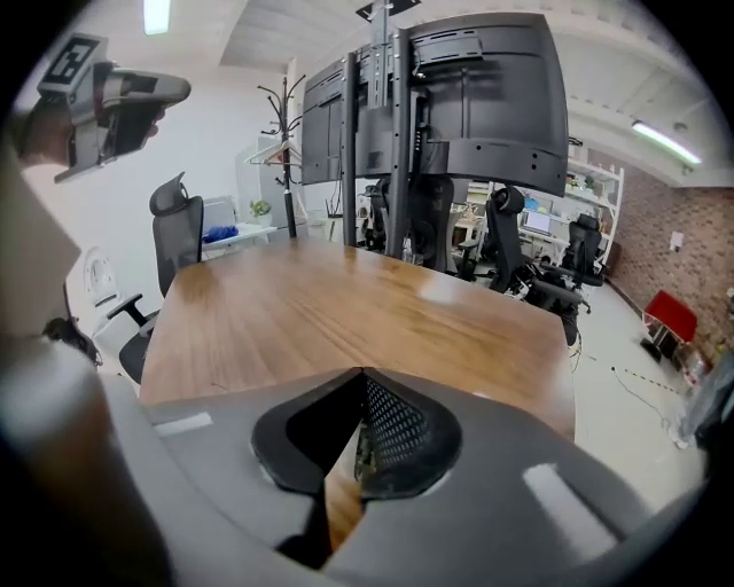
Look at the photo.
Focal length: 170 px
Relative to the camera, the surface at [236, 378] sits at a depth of 0.146 meters.
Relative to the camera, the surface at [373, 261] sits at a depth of 0.471 meters.
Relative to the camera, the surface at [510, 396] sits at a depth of 0.128 meters.
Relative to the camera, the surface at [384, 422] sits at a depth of 0.081 meters.
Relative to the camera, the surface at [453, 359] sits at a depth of 0.178 meters.
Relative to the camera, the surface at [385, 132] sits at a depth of 0.448 meters.
